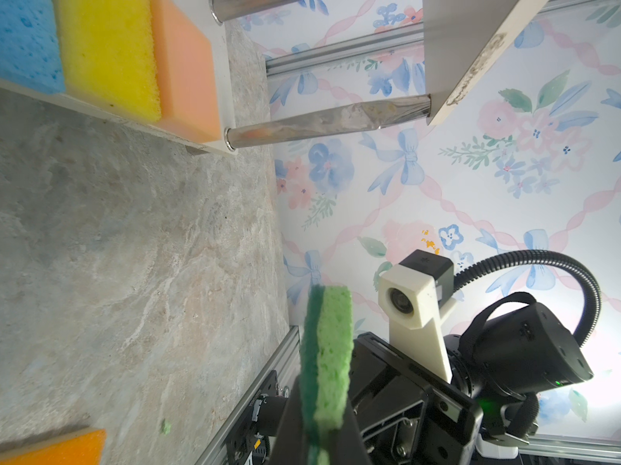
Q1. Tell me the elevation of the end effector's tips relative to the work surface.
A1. 235 millimetres

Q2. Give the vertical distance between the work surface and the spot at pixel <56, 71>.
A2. 80 millimetres

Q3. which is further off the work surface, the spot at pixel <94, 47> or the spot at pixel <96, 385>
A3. the spot at pixel <94, 47>

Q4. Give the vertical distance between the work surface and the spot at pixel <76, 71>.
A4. 83 millimetres

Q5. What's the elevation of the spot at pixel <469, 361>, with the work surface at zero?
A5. 335 millimetres

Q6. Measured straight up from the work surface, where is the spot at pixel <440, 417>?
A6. 296 millimetres

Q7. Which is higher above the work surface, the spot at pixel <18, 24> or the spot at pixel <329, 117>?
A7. the spot at pixel <329, 117>

